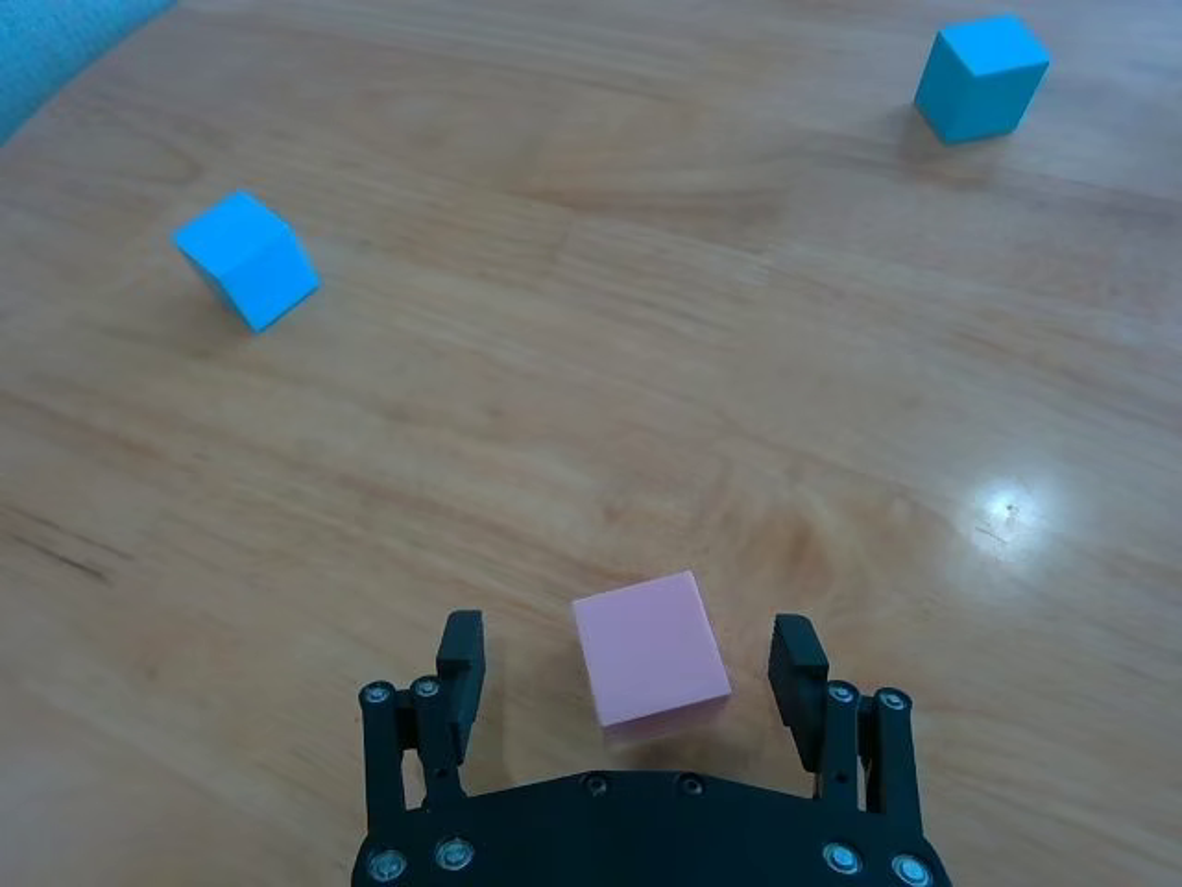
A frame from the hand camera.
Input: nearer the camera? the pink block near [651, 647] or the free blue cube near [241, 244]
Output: the pink block
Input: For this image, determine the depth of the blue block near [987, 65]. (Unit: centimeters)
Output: 26.3 cm
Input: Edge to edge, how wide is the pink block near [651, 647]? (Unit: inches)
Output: 1.2 in
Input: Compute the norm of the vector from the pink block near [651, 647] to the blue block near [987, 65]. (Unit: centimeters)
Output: 24.9 cm
